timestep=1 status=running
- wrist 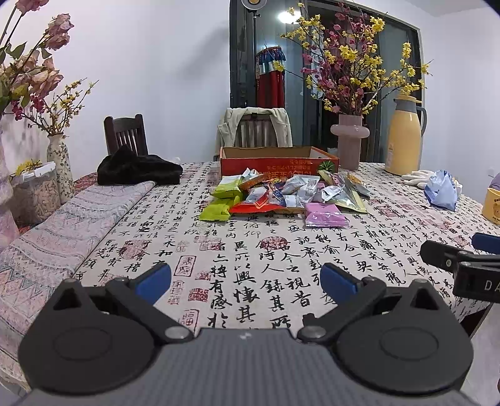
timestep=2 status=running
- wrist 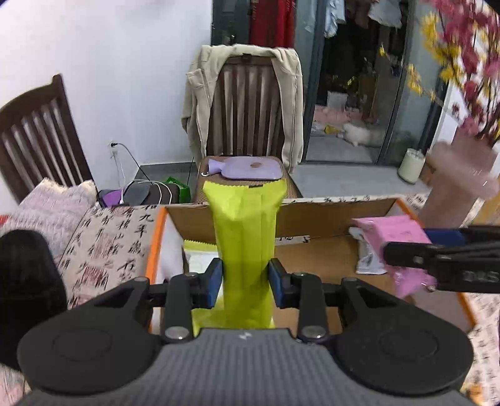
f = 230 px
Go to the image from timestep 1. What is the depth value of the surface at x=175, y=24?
1.584 meters
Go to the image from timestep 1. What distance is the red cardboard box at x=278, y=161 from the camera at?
0.589 meters
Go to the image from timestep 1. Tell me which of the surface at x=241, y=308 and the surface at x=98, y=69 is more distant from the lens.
the surface at x=98, y=69
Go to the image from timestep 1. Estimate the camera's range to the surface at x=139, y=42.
1.109 meters
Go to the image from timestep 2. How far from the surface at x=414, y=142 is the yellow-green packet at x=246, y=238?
2.665 meters
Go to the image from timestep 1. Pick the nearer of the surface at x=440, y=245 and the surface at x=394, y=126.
the surface at x=440, y=245
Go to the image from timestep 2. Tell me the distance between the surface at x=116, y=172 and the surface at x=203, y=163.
0.619 meters
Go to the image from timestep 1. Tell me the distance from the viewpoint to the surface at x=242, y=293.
0.243 meters
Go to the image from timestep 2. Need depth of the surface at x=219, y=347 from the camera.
0.054 meters
